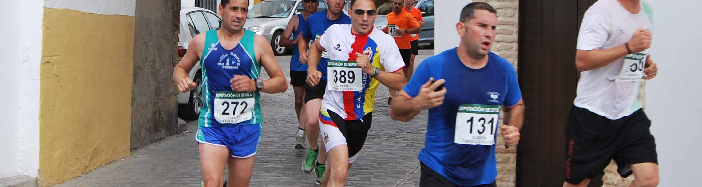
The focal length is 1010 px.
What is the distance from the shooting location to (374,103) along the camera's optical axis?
15861mm

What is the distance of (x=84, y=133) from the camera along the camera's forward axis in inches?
351

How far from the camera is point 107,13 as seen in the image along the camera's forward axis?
9.27 m

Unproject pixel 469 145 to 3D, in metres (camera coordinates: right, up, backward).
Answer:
(0.52, -0.23, -4.53)

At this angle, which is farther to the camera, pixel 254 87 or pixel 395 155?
pixel 395 155

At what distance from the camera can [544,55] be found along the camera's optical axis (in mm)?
7494

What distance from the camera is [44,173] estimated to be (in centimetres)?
827

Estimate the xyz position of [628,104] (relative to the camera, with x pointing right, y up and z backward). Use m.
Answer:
(1.46, -0.06, -5.46)

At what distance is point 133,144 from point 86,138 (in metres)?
1.69

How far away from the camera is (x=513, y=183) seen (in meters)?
7.94

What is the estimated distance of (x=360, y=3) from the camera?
259 inches

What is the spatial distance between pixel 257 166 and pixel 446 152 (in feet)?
16.9

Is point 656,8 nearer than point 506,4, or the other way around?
point 656,8

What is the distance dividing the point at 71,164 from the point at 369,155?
122 inches

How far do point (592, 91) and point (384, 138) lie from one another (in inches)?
251

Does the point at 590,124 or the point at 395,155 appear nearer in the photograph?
the point at 590,124

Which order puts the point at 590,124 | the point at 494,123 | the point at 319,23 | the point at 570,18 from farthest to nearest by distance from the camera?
the point at 319,23, the point at 570,18, the point at 590,124, the point at 494,123

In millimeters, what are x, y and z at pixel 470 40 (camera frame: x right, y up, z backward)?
(531, 235, -4538)

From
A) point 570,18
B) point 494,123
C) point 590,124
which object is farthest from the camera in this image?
point 570,18

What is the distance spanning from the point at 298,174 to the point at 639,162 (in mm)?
4157

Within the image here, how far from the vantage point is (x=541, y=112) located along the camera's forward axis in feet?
24.9

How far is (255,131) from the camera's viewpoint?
19.0 ft

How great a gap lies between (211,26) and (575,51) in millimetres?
8041
